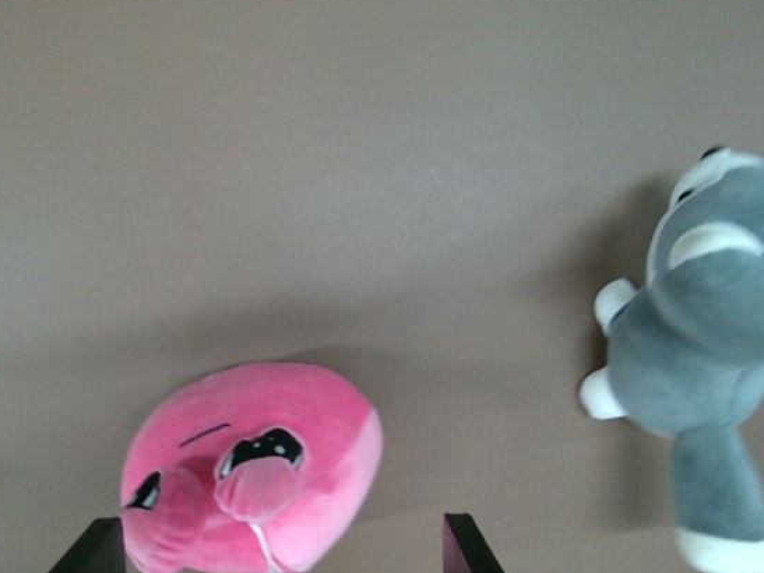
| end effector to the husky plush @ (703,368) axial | 18.0 centimeters. |
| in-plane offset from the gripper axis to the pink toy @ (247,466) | Left by 2.5 centimeters / down by 2.4 centimeters. |
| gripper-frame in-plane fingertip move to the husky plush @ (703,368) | Right by 25.8 centimeters / up by 1.3 centimeters. |
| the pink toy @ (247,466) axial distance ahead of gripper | 11.1 centimeters. |
